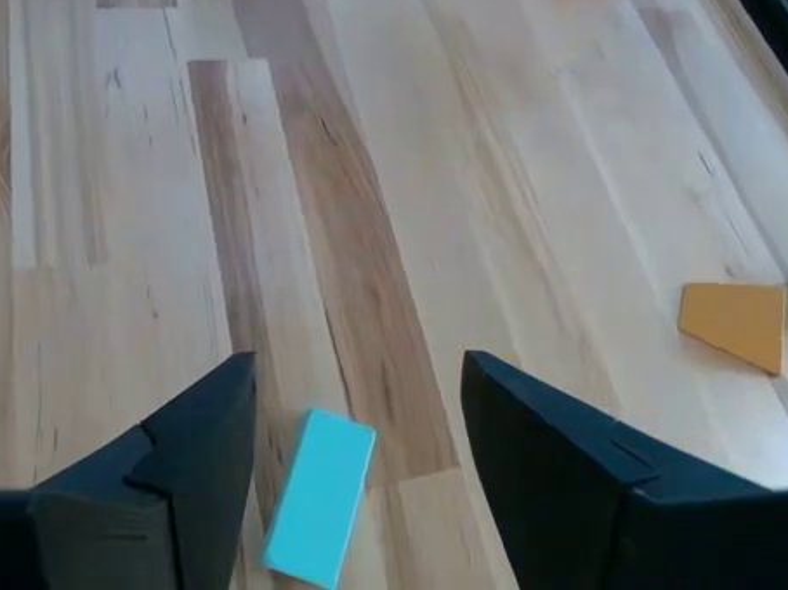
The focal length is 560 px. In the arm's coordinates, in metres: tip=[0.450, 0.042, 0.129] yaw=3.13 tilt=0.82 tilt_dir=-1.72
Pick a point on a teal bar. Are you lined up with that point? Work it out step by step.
Teal bar: at (320, 474)
Spot straight below the gripper: (296, 462)
Gap right in the image: about 0.009 m
Gap up in the image: about -0.004 m
Image right, in the arm's axes = (cos(yaw), sin(yaw)) = (cos(3.13), sin(3.13)) = (-1.000, 0.012)
Image up, in the arm's axes = (-sin(yaw), cos(yaw)) = (-0.012, -1.000)
Move = gap right * image right + gap up * image up = 0.009 * (-1.000, 0.012) + (-0.004) * (-0.012, -1.000) = (-0.009, 0.004) m
New position = tip + move = (0.450, 0.042) + (-0.009, 0.004) = (0.441, 0.046) m
Distance to move = sqrt((-0.009)^2 + 0.004^2) = 0.010 m
Lined up (within 0.02 m)? 0.010 < 0.02, so yes
